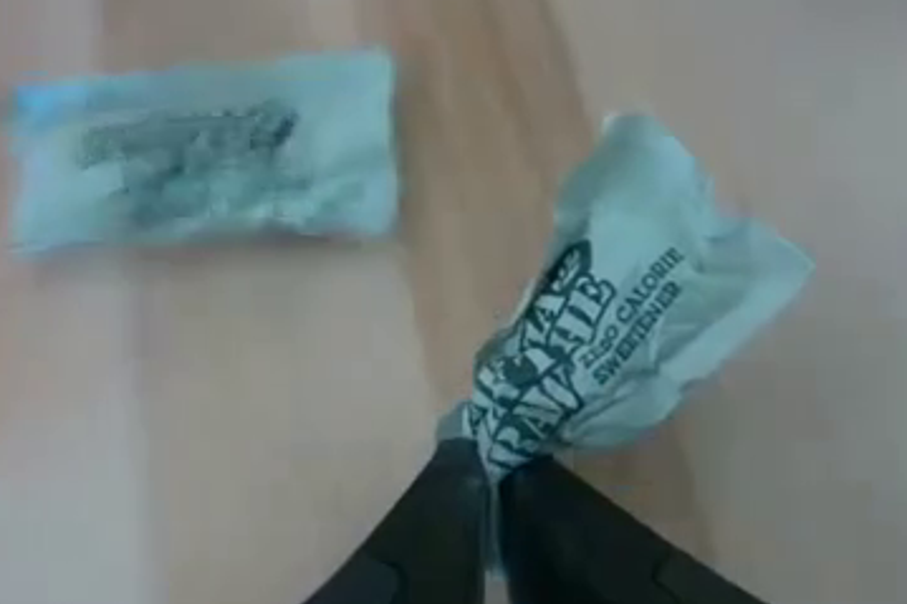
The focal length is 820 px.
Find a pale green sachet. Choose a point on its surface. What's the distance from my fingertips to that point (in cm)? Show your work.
Where the fingertips would meet: at (494, 480), depth ≈ 11.0 cm
Pale green sachet: at (205, 150), depth ≈ 13.3 cm
Forward = object depth - fingertip depth = 13.3 - 11.0 = 2.3 cm
Right of the fingertips ≈ -4.5 cm
Down from the fingertips ≈ -5.0 cm
Distance = √(forward² + right² + down²) = √(2.3² + (-4.5)² + (-5.0)²) = 7.1 cm
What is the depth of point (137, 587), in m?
0.115
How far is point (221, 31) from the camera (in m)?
0.141
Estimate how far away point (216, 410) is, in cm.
12.2
